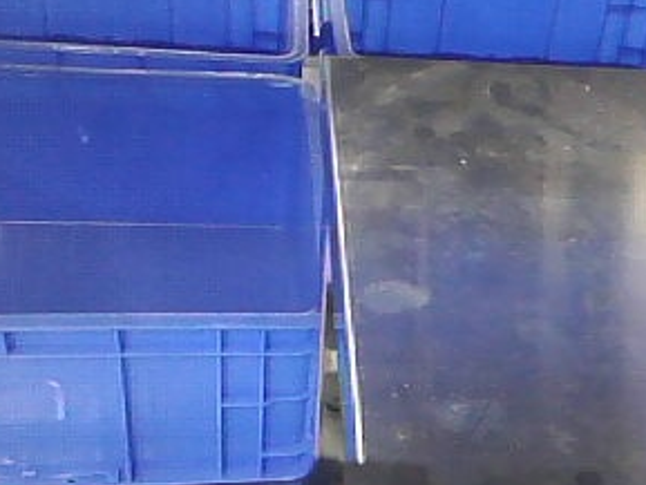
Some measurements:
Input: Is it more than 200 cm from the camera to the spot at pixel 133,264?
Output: no
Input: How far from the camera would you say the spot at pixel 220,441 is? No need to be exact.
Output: 81 cm
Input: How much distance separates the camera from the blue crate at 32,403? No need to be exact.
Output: 76 cm
